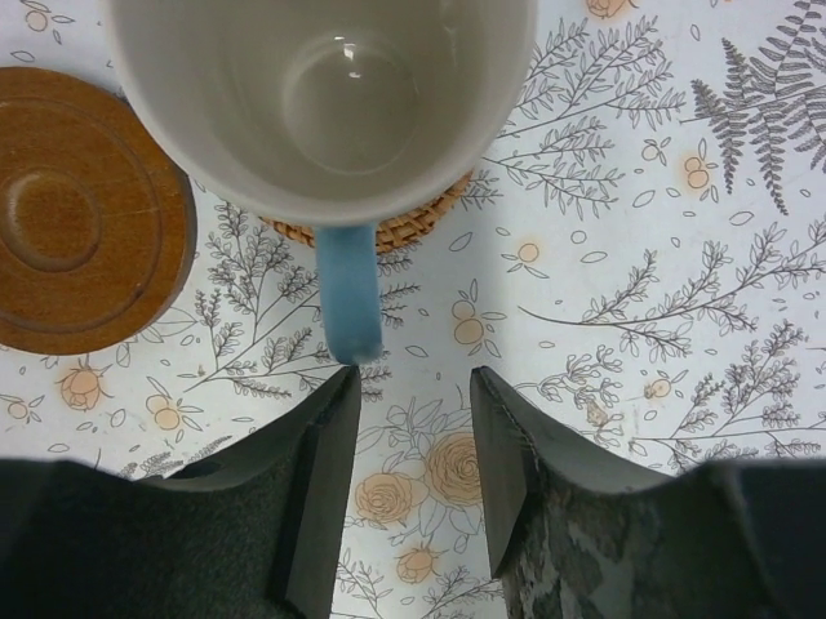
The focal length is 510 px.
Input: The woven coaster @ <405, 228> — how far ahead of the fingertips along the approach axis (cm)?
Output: About 7.7 cm, forward only.
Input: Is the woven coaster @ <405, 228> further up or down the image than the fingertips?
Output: In the image, the woven coaster @ <405, 228> appears further up.
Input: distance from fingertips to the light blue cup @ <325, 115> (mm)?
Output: About 112 mm straight-line.
